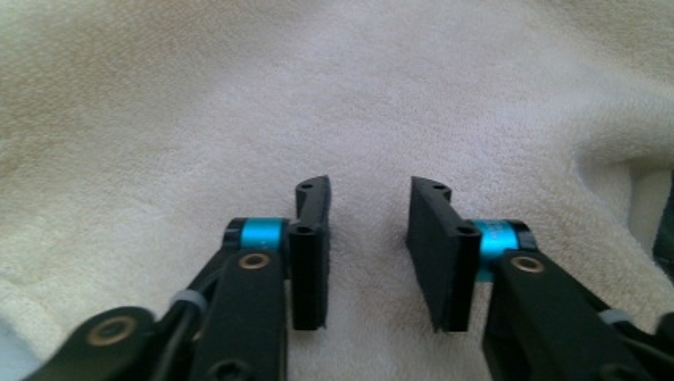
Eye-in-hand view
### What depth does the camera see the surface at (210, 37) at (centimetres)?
Close to 17.4 cm.

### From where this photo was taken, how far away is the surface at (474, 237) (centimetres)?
Close to 7.4 cm.

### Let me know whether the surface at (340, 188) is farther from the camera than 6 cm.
Yep

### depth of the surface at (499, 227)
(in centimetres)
That's 8.3 cm.

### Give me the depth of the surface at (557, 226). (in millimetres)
It's about 132 mm away.

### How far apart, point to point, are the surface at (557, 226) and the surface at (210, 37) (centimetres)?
I get 17.9 cm.

